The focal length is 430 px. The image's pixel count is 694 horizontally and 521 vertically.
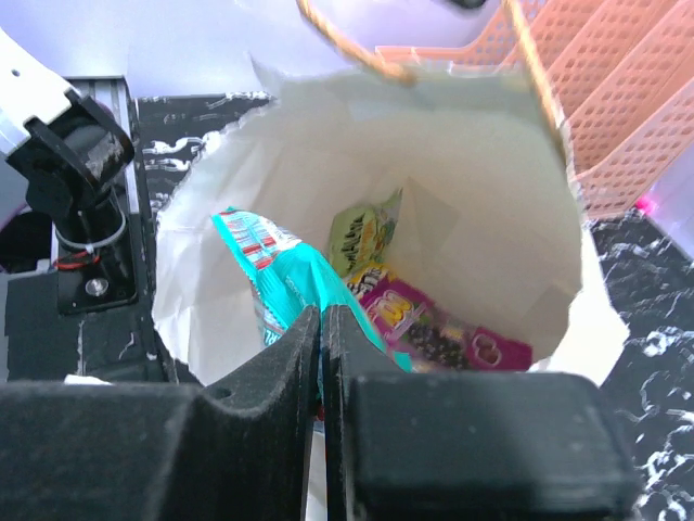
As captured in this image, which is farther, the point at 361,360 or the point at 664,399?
the point at 664,399

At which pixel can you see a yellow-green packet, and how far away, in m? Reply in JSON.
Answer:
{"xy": [363, 233], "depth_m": 0.417}

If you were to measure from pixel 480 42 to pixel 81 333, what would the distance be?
2.303 feet

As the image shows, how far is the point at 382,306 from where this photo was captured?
15.27 inches

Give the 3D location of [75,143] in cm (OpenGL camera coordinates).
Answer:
(-22.2, 9.8, -34.4)

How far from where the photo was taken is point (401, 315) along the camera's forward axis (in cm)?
38.3

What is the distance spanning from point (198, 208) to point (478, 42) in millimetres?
641

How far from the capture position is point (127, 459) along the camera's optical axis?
0.03 metres

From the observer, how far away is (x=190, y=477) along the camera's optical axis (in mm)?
39

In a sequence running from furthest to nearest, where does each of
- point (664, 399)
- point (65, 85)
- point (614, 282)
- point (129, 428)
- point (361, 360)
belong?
point (614, 282)
point (664, 399)
point (65, 85)
point (361, 360)
point (129, 428)

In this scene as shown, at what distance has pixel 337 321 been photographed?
0.394ft

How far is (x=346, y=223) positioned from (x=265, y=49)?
429 millimetres

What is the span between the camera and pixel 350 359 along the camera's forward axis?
0.09 metres

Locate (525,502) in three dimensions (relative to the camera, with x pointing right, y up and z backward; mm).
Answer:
(12, -16, -29)

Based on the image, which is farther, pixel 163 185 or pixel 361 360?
pixel 163 185

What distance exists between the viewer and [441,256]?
0.46 meters

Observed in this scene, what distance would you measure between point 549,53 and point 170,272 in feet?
2.25

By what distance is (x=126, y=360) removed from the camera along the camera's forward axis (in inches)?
15.04

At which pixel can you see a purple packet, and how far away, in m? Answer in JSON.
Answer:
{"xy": [445, 331], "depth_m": 0.383}
